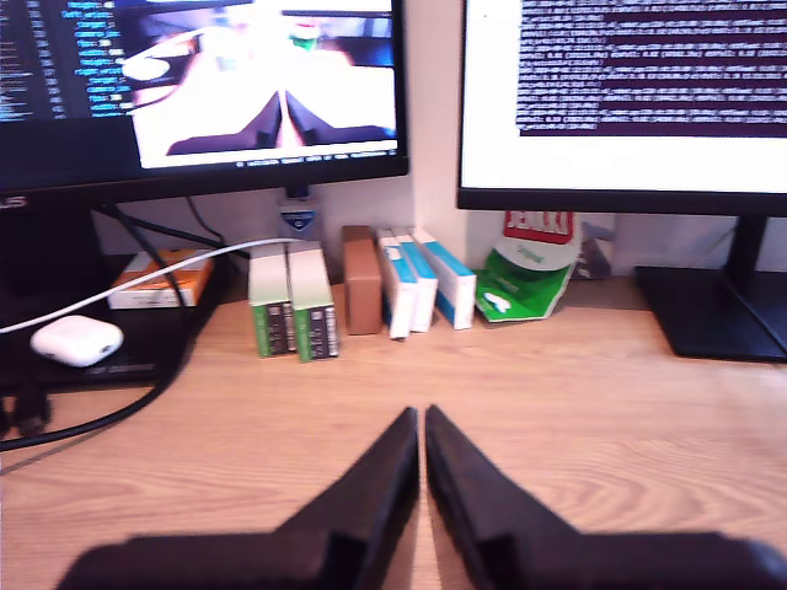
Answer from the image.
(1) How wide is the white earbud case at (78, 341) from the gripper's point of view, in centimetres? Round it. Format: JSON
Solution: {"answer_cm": 6}
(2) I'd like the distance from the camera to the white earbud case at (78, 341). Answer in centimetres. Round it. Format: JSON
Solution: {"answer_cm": 42}
